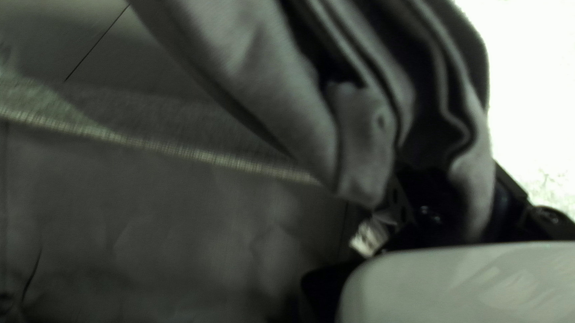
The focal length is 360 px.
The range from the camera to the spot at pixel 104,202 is 11.8 in.
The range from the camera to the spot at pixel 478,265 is 2.8 in.
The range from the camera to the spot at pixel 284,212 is 12.2 in.
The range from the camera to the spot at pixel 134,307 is 12.3 in.
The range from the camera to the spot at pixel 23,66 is 11.2 in.
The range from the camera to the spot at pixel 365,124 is 4.6 in.
